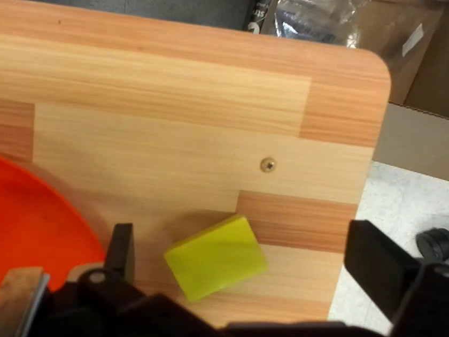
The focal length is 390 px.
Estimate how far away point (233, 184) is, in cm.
21.1
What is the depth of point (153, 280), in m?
0.224
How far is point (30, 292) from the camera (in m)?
0.104
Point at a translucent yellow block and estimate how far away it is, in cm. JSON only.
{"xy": [214, 258], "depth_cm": 19.8}
